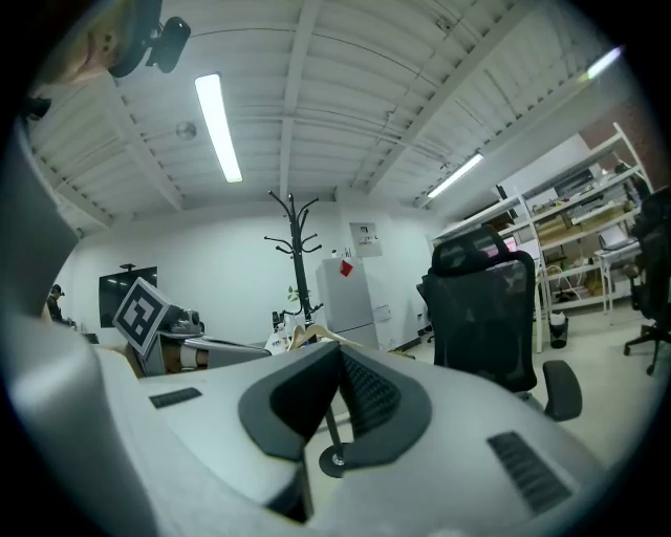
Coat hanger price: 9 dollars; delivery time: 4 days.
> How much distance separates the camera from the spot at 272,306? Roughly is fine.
roughly 2.0 m
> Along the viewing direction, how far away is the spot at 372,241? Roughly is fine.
roughly 2.5 m
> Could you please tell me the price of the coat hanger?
9 dollars
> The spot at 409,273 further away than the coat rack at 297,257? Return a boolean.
true
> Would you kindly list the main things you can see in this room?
There are office chairs, a coat stand, a fridge, white shelves, a wall screen, ceiling lights and a gripper.
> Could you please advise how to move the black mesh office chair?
Hold the backrest and roll it gently
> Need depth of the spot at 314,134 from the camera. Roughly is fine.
roughly 1.5 m
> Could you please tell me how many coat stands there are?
One
